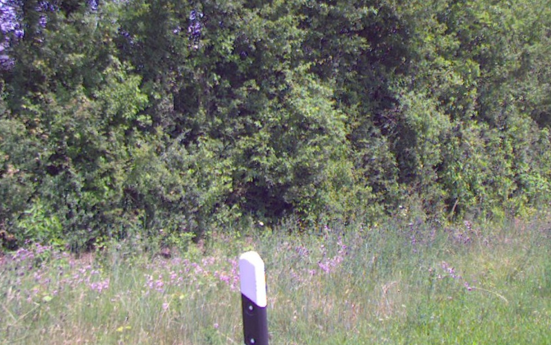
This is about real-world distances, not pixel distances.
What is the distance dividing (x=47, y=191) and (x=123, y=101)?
1.91 metres

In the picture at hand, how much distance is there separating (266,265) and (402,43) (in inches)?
414

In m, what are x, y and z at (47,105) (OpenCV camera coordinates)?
(-3.70, -1.04, 10.86)

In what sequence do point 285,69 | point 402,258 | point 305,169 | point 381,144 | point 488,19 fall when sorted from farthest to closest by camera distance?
point 488,19
point 381,144
point 305,169
point 285,69
point 402,258

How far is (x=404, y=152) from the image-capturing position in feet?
56.4

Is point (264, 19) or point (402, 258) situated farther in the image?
point (264, 19)

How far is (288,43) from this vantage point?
1388cm

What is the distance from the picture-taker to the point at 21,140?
1067 centimetres

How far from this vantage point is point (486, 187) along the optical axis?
18179mm

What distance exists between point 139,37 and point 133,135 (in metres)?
1.66

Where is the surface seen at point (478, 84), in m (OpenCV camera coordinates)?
(5.43, -2.28, 18.87)

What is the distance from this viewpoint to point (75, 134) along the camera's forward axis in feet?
34.8

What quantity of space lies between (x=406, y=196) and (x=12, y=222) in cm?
897

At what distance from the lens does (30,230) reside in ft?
32.4

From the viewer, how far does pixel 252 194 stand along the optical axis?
14.6 meters

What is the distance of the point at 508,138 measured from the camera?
19.8m

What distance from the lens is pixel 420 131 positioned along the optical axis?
52.2 ft

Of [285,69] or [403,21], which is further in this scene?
[403,21]

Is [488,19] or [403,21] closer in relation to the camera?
[403,21]

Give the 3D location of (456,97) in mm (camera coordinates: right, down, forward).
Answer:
(4683, -1873, 18223)

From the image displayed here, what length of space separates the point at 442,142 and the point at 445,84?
1785mm

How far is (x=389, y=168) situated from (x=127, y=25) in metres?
7.31

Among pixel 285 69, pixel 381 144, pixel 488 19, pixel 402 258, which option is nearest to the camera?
pixel 402 258
